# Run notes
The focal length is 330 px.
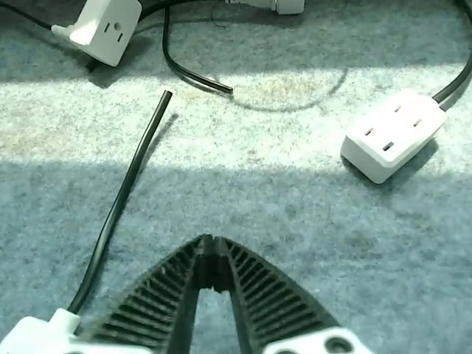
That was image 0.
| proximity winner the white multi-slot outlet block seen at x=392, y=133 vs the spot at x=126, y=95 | the white multi-slot outlet block seen at x=392, y=133 |
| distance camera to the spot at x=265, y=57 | 23 centimeters |
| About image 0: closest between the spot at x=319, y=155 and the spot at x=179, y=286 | the spot at x=179, y=286 |
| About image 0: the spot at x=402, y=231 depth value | 16 centimeters |
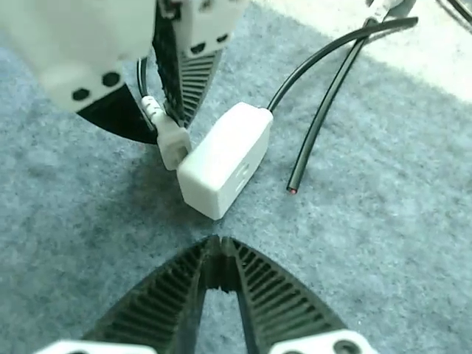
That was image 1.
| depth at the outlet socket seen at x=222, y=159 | 13 centimeters |
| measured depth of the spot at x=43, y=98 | 19 centimeters |
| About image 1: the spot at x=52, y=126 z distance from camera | 18 centimeters |
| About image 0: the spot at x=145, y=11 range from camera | 26 centimeters |
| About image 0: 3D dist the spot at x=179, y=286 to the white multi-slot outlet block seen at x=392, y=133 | 13 centimeters |
